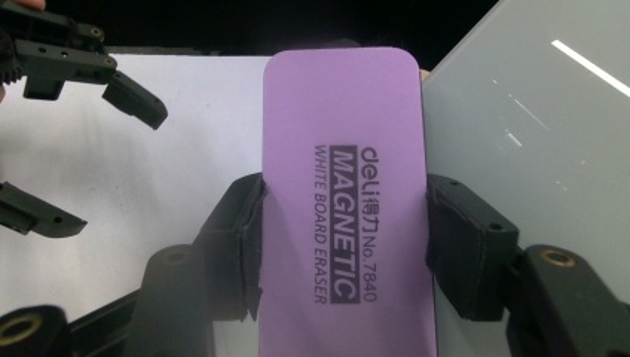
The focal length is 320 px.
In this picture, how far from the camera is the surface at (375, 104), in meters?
0.088 m.

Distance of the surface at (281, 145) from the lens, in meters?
0.089 m.

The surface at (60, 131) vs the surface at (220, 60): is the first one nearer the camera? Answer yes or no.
Yes.

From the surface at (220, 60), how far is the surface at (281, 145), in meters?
0.339 m.

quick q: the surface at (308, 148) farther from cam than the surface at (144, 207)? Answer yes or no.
No.

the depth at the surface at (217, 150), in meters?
0.300 m.

